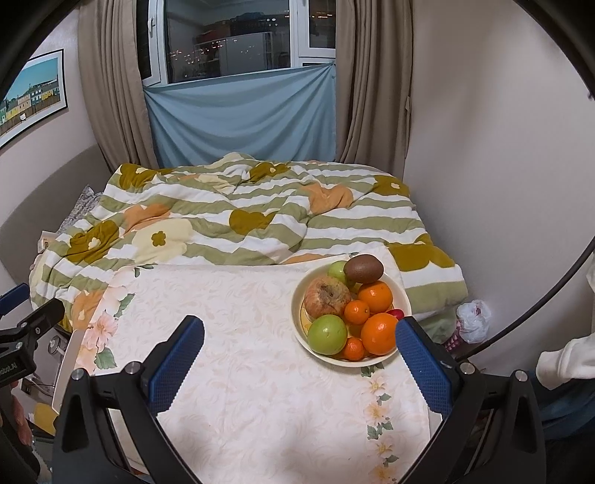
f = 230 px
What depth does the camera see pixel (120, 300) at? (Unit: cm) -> About 38.4 cm from the camera.
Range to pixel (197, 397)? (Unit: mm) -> Close to 267 mm.
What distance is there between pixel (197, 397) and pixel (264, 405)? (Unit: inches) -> Just about 4.0 in.
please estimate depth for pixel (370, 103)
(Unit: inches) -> Around 42.1 in.
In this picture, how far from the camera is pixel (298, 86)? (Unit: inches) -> Its depth is about 45.6 in.
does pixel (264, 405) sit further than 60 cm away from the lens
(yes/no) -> no
